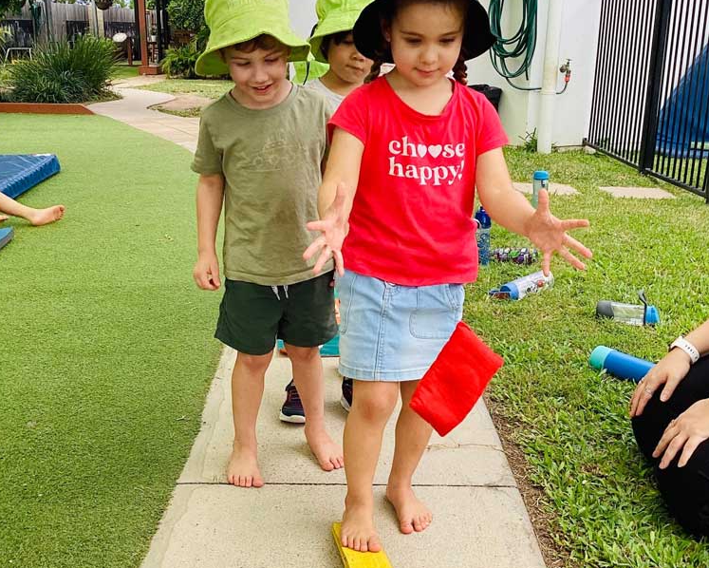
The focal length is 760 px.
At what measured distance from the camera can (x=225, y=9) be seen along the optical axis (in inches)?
84.1

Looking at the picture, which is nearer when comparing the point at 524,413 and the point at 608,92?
the point at 524,413

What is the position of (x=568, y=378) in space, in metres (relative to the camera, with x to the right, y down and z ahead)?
(0.84, 0.37, 2.99)

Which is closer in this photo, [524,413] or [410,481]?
[410,481]

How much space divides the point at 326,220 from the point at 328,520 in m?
1.01

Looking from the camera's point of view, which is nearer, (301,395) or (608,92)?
(301,395)

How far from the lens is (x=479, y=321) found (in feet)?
11.8

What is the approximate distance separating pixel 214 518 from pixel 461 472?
0.79 m

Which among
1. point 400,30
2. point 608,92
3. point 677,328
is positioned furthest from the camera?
point 608,92

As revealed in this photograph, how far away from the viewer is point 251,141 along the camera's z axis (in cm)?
217

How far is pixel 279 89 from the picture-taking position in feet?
7.23

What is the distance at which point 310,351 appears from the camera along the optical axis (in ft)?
8.06

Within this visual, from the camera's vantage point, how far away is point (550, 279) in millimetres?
4076

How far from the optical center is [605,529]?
209cm

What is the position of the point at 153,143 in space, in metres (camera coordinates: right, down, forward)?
(-2.36, -1.65, 8.89)

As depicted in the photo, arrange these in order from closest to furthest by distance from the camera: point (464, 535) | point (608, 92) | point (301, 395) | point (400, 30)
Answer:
point (400, 30), point (464, 535), point (301, 395), point (608, 92)

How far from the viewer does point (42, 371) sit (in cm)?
305

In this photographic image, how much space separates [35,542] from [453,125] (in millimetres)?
1548

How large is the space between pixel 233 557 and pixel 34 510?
2.00 ft

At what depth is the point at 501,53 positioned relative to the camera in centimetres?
844

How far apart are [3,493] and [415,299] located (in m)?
1.36

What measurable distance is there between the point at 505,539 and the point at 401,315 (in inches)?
27.5

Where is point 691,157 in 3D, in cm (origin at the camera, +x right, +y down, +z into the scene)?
(362, -136, 811)
